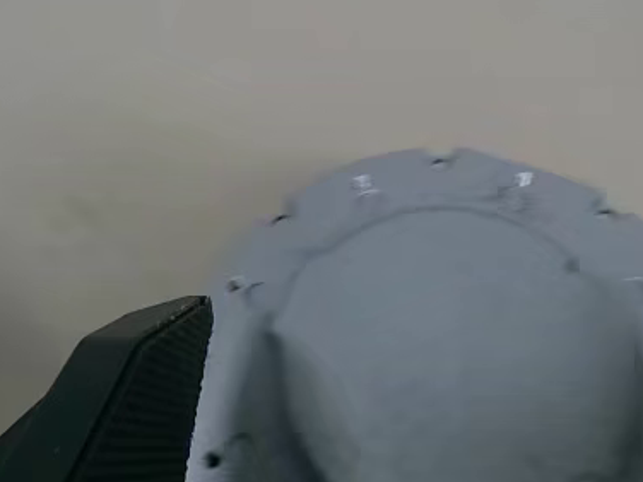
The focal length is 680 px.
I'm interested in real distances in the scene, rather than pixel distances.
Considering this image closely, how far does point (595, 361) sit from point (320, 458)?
0.150 feet

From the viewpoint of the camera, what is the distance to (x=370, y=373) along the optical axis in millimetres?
108

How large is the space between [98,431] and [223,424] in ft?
0.13

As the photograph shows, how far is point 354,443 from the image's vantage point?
0.10 metres

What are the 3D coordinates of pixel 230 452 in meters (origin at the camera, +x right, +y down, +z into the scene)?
(-0.013, 0.031, 0.101)

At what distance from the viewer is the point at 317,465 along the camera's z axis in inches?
4.06

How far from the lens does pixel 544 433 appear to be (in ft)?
0.33

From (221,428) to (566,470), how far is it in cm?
5.2

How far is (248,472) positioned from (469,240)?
2.06 inches

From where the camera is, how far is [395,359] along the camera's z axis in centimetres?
10.8

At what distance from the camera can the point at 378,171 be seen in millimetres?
122

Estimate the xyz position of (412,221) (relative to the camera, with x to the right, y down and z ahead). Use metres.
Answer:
(0.016, -0.003, 0.119)

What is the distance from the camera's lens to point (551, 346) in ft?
0.35

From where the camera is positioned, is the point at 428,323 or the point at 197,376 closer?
the point at 197,376

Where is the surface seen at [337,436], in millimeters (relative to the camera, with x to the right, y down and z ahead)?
(3, 30, 104)

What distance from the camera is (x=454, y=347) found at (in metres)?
0.11

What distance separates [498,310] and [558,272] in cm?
1.2

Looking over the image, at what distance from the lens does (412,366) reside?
0.353 ft
